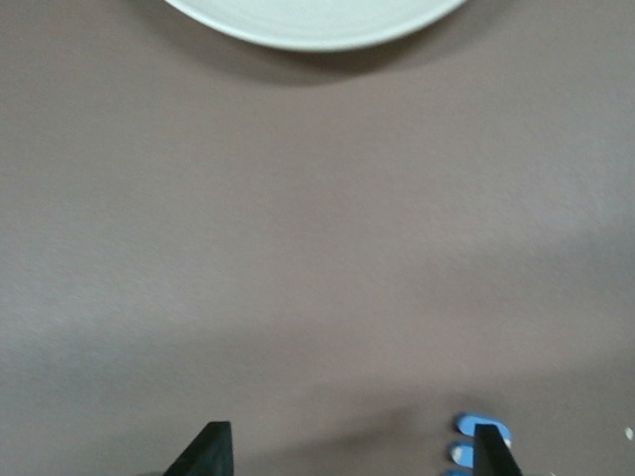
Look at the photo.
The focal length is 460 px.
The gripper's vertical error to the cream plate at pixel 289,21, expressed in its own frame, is 16.8 centimeters up.
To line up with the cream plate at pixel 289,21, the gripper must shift left.
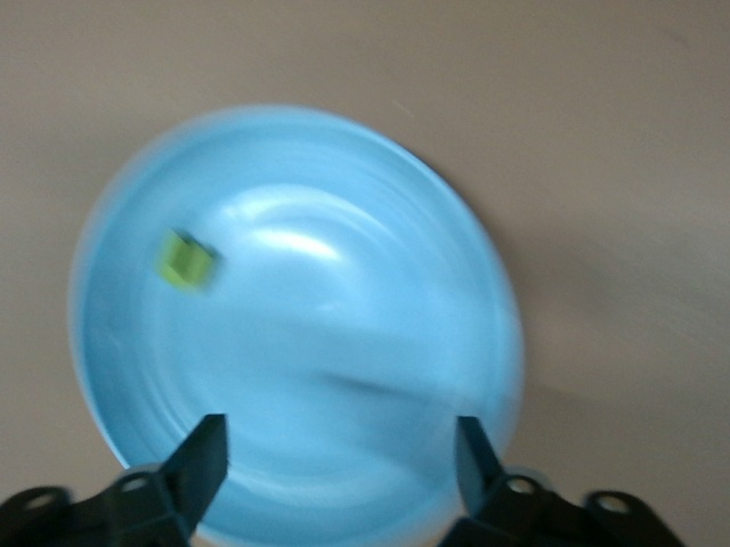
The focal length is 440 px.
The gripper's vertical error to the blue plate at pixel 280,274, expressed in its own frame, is 6.0 centimeters up.
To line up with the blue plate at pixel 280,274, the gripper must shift left.
